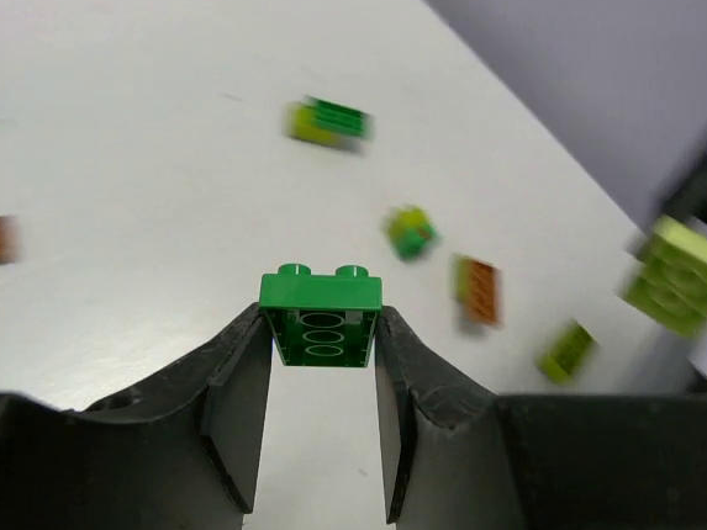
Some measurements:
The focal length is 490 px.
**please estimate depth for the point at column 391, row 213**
506 millimetres

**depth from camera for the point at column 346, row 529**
353 millimetres

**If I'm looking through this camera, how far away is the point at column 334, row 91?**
557 millimetres

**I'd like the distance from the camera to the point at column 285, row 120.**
509 millimetres

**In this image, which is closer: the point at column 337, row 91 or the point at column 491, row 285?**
The point at column 491, row 285

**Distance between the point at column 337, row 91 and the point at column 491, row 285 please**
281 millimetres

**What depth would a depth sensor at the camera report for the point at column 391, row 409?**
97 millimetres

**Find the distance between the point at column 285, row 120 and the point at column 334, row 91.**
84 millimetres

